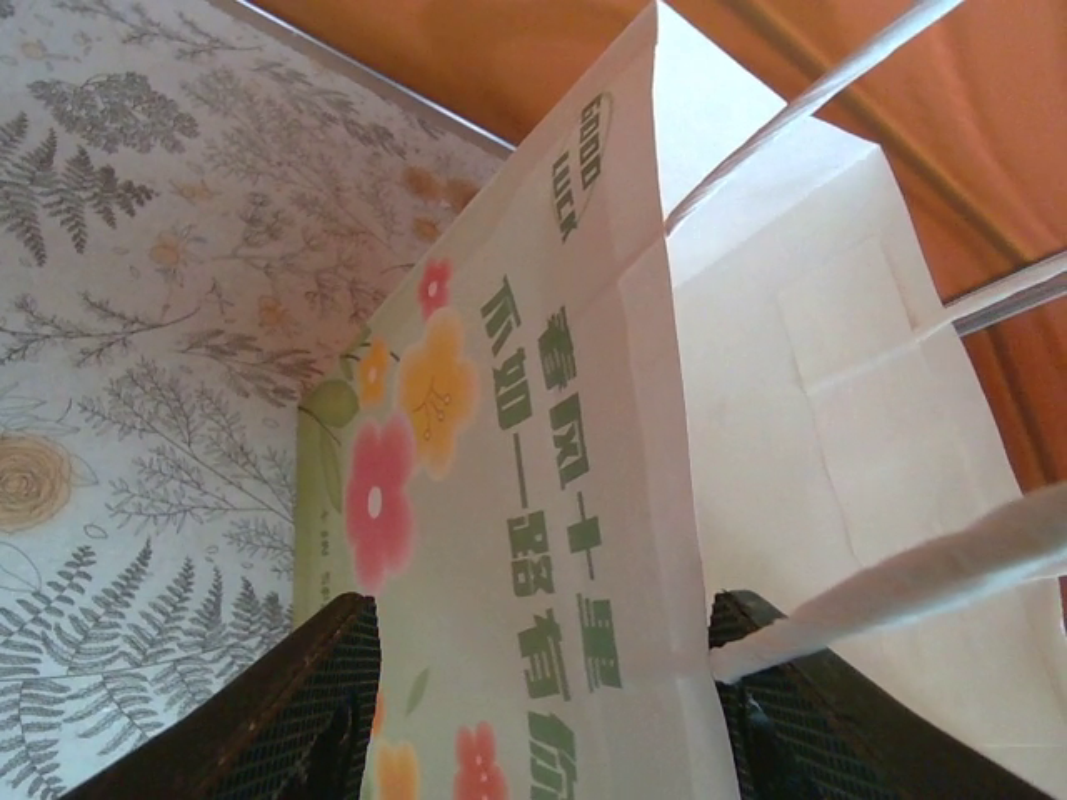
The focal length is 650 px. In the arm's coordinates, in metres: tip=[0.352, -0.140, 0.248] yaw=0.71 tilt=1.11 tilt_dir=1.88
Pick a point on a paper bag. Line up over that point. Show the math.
Paper bag: pixel (497, 442)
Where the gripper would land: (546, 622)
Offset right in the picture ≈ 0.024 m (measured parallel to the ground, though from here the point appears left of the landing spot)
Offset up in the picture ≈ 0.055 m
Picture right, in the arm's axes = (cos(yaw), sin(yaw)) = (cos(0.71), sin(0.71)) = (0.758, 0.652)
Picture up, in the arm's axes = (-sin(yaw), cos(yaw)) = (-0.652, 0.758)
Move = offset right × picture right + offset up × picture up = 0.024 × (0.758, 0.652) + 0.055 × (-0.652, 0.758) = (-0.018, 0.057) m
Goal = tip + move = (0.352, -0.140) + (-0.018, 0.057) = (0.334, -0.083) m
Length of the move = √((-0.018)² + 0.057²) = 0.060 m
Already lined up (within 0.02 m)? 0.060 ≥ 0.02, so no
